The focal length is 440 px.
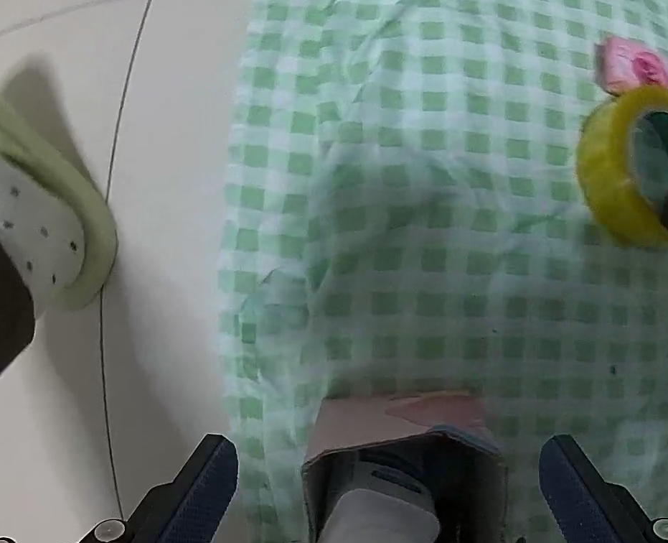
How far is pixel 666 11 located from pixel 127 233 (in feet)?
1.455

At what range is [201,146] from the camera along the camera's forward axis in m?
0.262

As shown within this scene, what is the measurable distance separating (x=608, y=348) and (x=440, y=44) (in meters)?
0.226

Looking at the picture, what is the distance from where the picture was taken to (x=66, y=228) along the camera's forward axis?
0.222m

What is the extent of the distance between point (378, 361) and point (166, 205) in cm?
16.2

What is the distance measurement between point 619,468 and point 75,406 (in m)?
0.395

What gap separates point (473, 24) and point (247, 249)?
20.4cm

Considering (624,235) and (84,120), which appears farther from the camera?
(84,120)

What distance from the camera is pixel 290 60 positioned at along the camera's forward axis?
256 millimetres

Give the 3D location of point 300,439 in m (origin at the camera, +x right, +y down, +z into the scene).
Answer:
(-0.022, 0.101, 0.256)

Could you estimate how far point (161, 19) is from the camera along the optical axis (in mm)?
263

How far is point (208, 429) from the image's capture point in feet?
0.863

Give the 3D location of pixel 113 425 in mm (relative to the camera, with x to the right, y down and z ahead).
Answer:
(-156, 101, 267)

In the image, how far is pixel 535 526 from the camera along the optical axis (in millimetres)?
247

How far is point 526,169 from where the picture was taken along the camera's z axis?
9.78 inches

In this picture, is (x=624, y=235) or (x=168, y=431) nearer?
(x=624, y=235)

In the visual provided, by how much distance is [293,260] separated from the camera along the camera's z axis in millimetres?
256

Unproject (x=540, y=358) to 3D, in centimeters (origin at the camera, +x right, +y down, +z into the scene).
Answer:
(12.7, 5.2, 24.9)

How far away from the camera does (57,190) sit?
231mm

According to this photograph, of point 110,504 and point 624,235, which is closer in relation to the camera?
point 624,235

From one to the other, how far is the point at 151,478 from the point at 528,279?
0.930 feet
